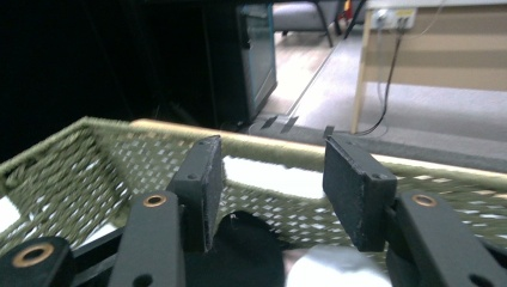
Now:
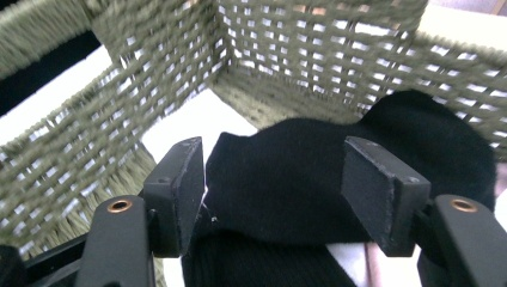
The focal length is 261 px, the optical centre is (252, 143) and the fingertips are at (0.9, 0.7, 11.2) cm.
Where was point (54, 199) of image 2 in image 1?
out of view
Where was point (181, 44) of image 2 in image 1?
[84, 193]
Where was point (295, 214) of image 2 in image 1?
out of view
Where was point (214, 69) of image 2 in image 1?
[116, 206]
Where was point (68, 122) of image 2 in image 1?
out of view
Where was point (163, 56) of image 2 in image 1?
[68, 205]
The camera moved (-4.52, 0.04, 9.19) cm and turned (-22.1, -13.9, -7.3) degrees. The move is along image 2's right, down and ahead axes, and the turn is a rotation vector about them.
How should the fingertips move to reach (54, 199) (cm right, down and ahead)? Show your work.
Same point in image 1: out of view, so can't triangulate
Estimated depth ≈ 17.0 cm
Right of the camera ≈ -13.1 cm
Down from the camera ≈ 3.7 cm
From the fingertips = (right, down, depth) − fingertips = (-13.1, 3.7, 17.0) − (0.9, 0.7, 11.2) = (-14.0, 3.0, 5.8) cm
Between the fingers? no
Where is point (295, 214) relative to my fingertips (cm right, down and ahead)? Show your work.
Same point in image 1: out of view, so can't triangulate
Estimated depth ≈ 12.4 cm
Right of the camera = (x − centre x) × depth ÷ focal length = (295 − 252) × 12.4 ÷ 261 = 2.0 cm
Down from the camera = (y − centre y) × depth ÷ focal length = (214 − 143) × 12.4 ÷ 261 = 3.4 cm
From the fingertips = (right, down, depth) − fingertips = (2.0, 3.4, 12.4) − (0.9, 0.7, 11.2) = (1.1, 2.7, 1.2) cm
Between the fingers? no
